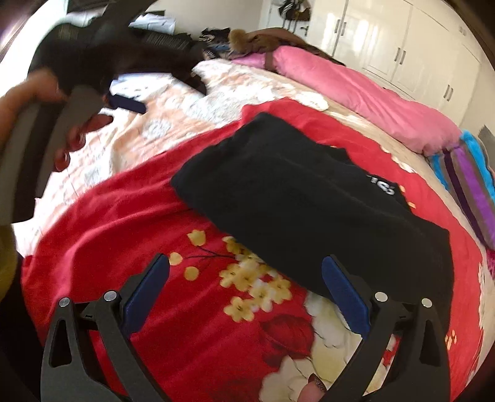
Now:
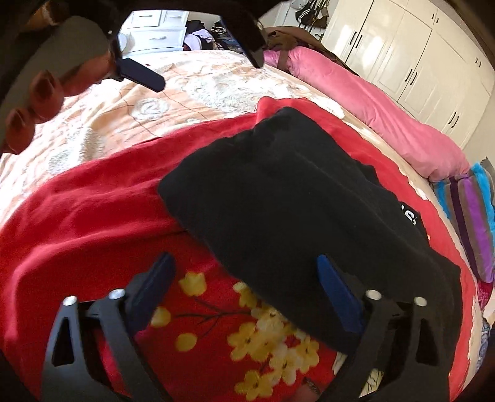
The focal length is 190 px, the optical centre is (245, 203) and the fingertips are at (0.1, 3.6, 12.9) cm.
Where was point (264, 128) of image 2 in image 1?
[244, 133]
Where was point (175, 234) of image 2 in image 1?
[184, 210]
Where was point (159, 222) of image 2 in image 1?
[173, 204]
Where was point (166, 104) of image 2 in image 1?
[168, 123]
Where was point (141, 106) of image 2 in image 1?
[148, 127]
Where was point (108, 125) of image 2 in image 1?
[125, 145]
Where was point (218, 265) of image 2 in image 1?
[214, 225]
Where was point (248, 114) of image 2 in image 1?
[233, 122]
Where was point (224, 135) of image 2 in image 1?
[212, 143]
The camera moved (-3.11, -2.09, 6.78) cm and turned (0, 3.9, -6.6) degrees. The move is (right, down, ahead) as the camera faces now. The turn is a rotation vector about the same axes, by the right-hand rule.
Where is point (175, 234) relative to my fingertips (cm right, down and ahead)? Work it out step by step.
In image 1: (184, 210)
Lens distortion: small
Corrected for the turn = (184, 210) rotated by (0, -3.9, 6.6) degrees = (169, 202)
Shift in y = 202 − 234 = -32 px
Pixels from centre = 202 − 203 = -1 px
Depth = (focal length × move down − pixels from centre × move ahead) / shift = (190 × (-2.09) − (-1) × 6.78) / (-32) = (-397.1 − (-6.78)) / (-32) = -390.32 / (-32) = 12.2 cm
Right of the camera ≈ -4.8 cm
Down from the camera ≈ 2.1 cm
From the fingertips = (right, down, depth) − fingertips = (-4.8, 2.1, 12.2) − (0.1, 3.6, 12.9) = (-4.9, -1.5, -0.7) cm
Between the fingers? maybe
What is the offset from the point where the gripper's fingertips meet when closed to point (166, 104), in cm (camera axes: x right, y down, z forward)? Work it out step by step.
In image 1: (168, 123)
Lens distortion: too large to triangulate
Estimated depth ≈ 24.1 cm
Right of the camera ≈ -12.0 cm
Down from the camera ≈ -14.9 cm
From the fingertips = (right, down, depth) − fingertips = (-12.0, -14.9, 24.1) − (0.1, 3.6, 12.9) = (-12.1, -18.5, 11.2) cm
Between the fingers? no
